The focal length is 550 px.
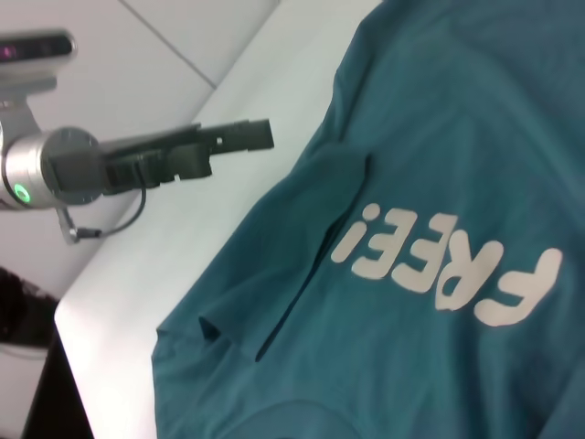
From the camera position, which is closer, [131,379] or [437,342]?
[437,342]

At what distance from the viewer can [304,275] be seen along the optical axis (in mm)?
408

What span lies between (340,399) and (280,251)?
14.9 cm

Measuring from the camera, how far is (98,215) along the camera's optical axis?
832 mm

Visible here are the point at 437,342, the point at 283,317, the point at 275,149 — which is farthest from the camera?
the point at 275,149

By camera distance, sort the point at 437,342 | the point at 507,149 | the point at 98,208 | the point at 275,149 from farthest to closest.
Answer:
the point at 98,208 → the point at 275,149 → the point at 507,149 → the point at 437,342

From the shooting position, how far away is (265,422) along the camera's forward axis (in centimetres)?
35.5

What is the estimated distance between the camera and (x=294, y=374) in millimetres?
360

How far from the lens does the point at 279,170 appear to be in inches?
21.84

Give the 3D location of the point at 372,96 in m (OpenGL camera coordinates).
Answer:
(0.067, 0.113, -0.496)

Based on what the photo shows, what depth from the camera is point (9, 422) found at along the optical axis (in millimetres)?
931

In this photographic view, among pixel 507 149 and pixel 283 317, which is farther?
pixel 283 317

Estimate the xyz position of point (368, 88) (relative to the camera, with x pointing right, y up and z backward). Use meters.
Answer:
(0.065, 0.123, -0.507)

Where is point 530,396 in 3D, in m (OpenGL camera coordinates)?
(0.102, -0.076, -0.244)

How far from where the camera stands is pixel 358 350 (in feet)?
1.090

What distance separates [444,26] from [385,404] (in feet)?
1.059

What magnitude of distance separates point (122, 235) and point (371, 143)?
465 millimetres

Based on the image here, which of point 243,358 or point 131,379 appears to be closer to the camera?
point 243,358

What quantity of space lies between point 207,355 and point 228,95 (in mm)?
459

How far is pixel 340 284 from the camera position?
14.91 inches

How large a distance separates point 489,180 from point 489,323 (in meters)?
0.097

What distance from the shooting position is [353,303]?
0.360 metres

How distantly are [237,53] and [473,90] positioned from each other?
0.559 m
